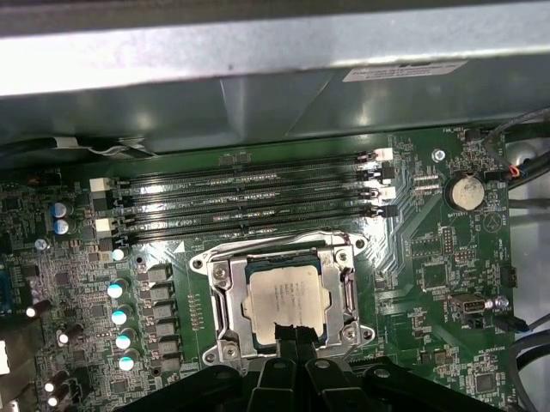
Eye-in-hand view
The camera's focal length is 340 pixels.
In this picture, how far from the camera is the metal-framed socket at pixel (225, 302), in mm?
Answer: ~193 mm
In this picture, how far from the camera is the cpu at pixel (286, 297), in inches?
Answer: ~7.6 in
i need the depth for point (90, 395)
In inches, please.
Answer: ~7.7 in
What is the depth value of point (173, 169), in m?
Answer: ~0.189 m
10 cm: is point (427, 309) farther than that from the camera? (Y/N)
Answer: Y
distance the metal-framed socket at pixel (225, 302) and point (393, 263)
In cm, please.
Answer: ~10.2 cm
